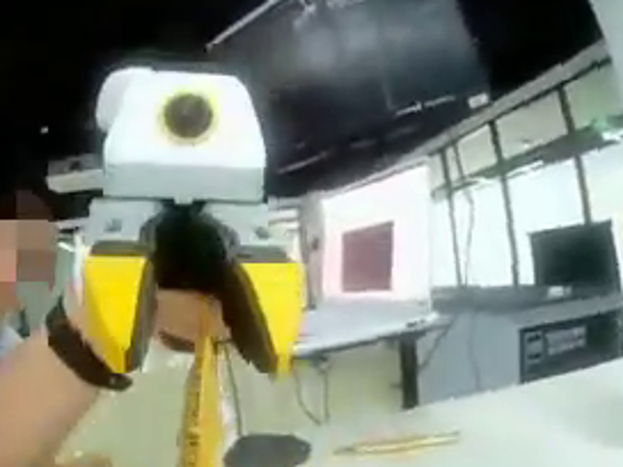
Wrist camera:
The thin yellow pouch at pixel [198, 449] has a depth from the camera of 0.104 m.
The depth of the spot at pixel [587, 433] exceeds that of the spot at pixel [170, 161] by 0.246 m.
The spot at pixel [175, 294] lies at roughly 0.241 m from the camera.
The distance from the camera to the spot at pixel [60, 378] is 0.270 m.
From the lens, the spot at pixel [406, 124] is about 0.748 m away.
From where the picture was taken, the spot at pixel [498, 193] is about 4.288 m away.
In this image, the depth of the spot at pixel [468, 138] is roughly 4.590 m.
